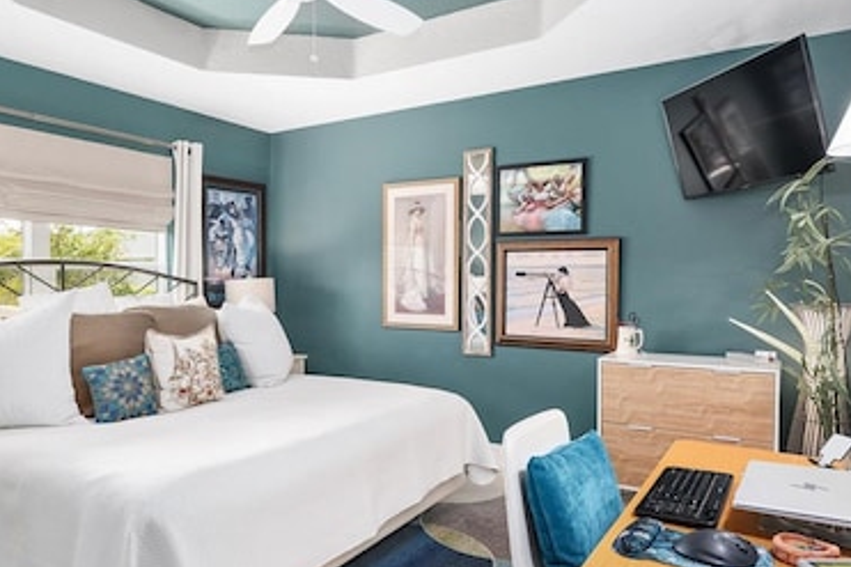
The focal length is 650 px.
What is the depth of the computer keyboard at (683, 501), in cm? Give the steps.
Edges: (643, 495), (725, 507)
Real size ≈ 20.6 cm
Size in pixels = sqrt((725 - 643)^2 + (507 - 495)^2) = 83 px
Depth = focal length * real size / size in pixels = 650 * 20.6 / 83 = 161.3 cm
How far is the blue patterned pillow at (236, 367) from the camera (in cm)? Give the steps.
Edges: (222, 341), (238, 391)
Real size ≈ 28.8 cm
Size in pixels = sqrt((238 - 222)^2 + (391 - 341)^2) = 52 px
Depth = focal length * real size / size in pixels = 650 * 28.8 / 52 = 360.0 cm
